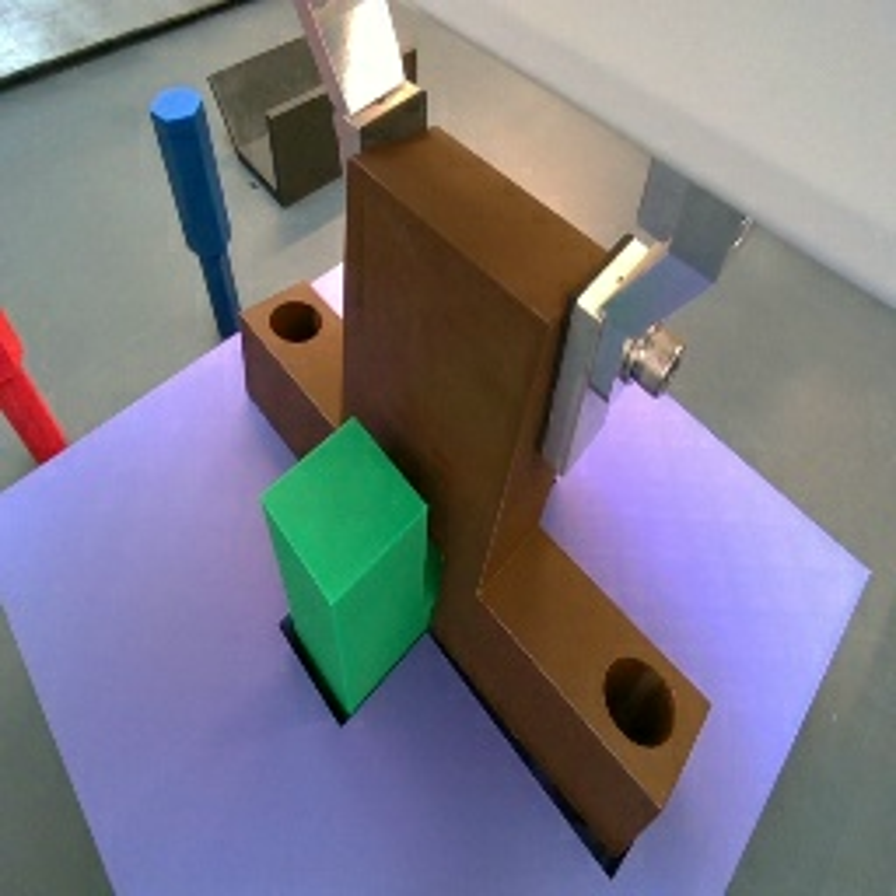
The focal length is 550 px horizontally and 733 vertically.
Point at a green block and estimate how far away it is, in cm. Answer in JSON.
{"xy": [351, 547], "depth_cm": 13.0}
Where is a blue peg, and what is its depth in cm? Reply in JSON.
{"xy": [190, 194], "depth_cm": 25.3}
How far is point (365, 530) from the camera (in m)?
0.13
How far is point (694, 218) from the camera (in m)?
0.09
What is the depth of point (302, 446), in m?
0.21
